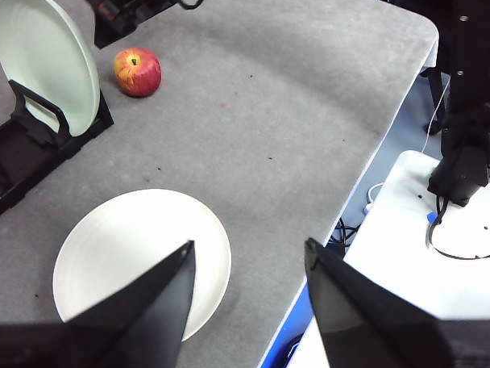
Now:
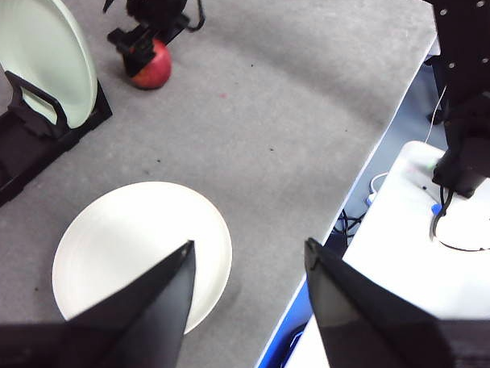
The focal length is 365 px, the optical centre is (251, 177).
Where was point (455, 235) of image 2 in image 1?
[450, 242]
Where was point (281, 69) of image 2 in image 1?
[280, 80]
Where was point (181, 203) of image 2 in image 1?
[181, 211]
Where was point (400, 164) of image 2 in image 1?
[396, 173]
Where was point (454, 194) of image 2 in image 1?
[449, 203]
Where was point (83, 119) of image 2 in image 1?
[85, 127]
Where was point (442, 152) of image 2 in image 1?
[436, 161]
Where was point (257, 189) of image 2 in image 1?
[256, 197]
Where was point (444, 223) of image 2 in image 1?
[439, 230]
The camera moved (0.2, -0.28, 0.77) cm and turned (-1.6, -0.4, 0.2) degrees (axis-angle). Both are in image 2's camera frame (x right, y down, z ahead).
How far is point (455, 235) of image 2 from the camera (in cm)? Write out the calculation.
In image 1: (450, 242)
Lens distortion: small
With the camera's turn undone = (450, 242) rotated by (1.6, 0.4, -0.2) degrees = (453, 231)
Disparity in y = 231 − 235 = -4 px, too small to triangulate
Estimated depth ≈ 48.3 cm
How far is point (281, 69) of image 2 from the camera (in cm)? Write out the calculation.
In image 1: (280, 80)
Lens distortion: small
With the camera's turn undone = (280, 80) rotated by (1.6, 0.4, -0.2) degrees = (282, 69)
Disparity in x = 282 − 281 = 1 px, too small to triangulate
Estimated depth ≈ 64.1 cm
